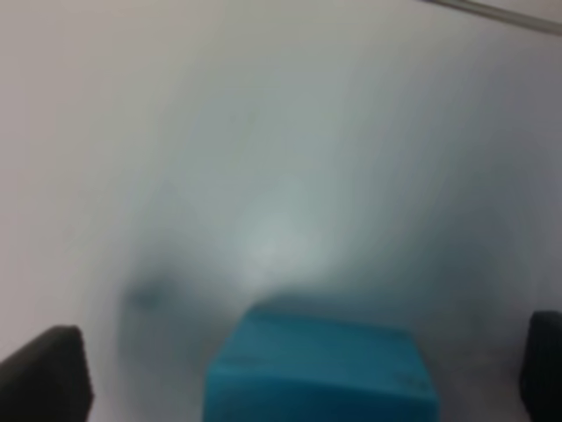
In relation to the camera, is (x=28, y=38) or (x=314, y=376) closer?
(x=314, y=376)

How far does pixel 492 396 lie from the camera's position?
0.431 feet

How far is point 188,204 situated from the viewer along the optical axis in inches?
5.41

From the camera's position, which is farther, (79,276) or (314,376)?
(79,276)

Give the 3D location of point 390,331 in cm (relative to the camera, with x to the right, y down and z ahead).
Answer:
(2.8, 3.0, 13.4)

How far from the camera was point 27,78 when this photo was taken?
0.141 meters

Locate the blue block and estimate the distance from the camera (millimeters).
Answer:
(321, 369), 110 millimeters

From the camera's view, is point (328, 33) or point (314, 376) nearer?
point (314, 376)

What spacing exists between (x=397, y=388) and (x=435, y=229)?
43mm

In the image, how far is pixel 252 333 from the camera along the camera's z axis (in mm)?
124

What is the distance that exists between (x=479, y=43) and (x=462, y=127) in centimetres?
2.0

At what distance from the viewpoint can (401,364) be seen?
115mm

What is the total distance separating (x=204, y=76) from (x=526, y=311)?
0.098m

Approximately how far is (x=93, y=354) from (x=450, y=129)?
11.0 cm

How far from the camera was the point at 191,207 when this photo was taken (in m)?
0.137

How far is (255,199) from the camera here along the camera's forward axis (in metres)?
0.135

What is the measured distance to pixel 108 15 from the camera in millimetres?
137

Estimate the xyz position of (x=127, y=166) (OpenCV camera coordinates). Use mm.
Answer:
(-40, -13, 139)
